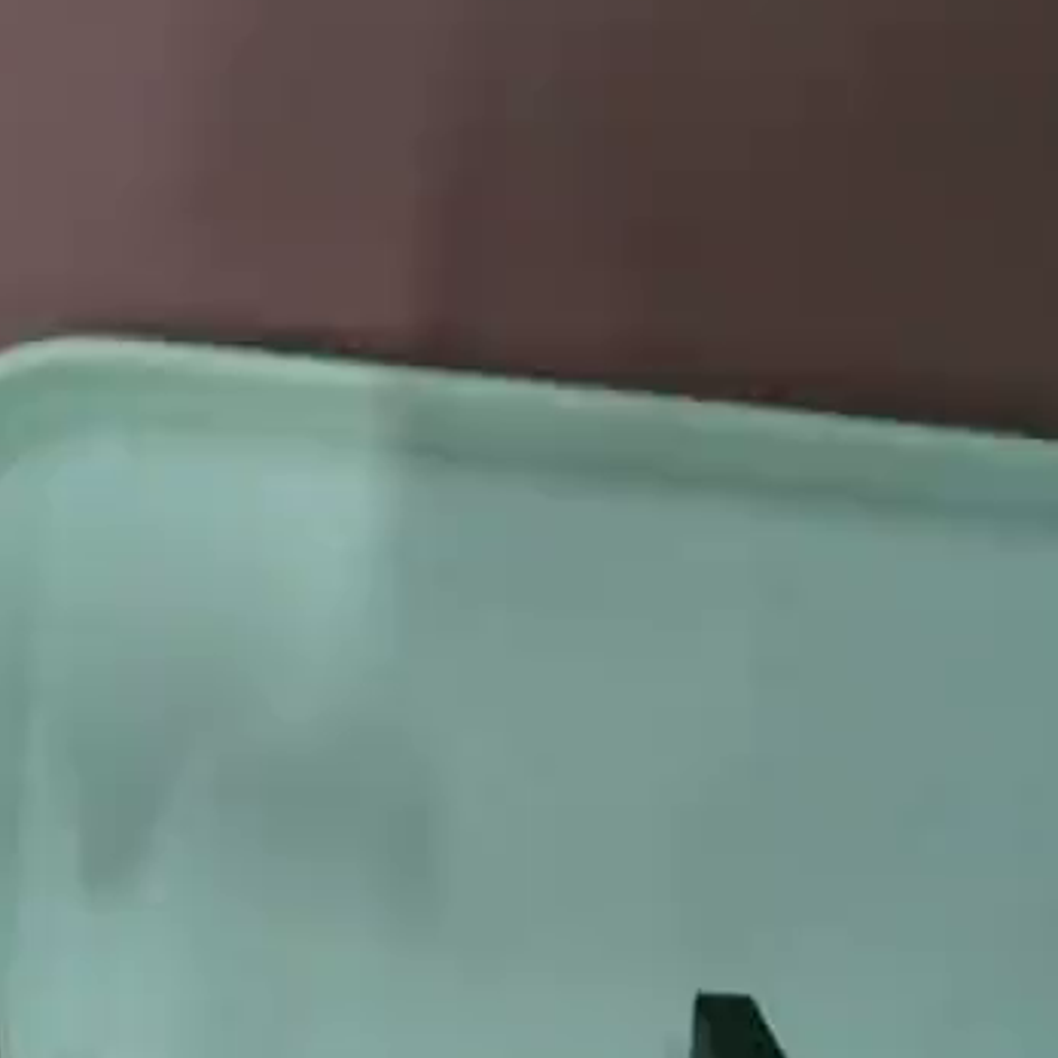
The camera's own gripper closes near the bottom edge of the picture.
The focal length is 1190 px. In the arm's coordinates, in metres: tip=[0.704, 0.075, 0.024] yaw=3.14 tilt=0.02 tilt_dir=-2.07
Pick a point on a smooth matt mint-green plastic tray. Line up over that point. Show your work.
Smooth matt mint-green plastic tray: at (343, 733)
Going straight down, the gripper lands at: (361, 937)
Error right in the picture ≈ -0.002 m
Error up in the picture ≈ 0.032 m
Picture right, in the arm's axes = (cos(yaw), sin(yaw)) = (cos(3.14), sin(3.14)) = (-1.000, 0.002)
Picture up, in the arm's axes = (-sin(yaw), cos(yaw)) = (-0.002, -1.000)
Move = error right · picture right + error up · picture up = -0.002 · (-1.000, 0.002) + 0.032 · (-0.002, -1.000) = (0.002, -0.032) m
Target = tip + move = (0.704, 0.075) + (0.002, -0.032) = (0.706, 0.043) m
Length of the move = √(0.002² + (-0.032)²) = 0.032 m
Lined up before the move (within 0.02 m)? 0.032 ≥ 0.02, so no
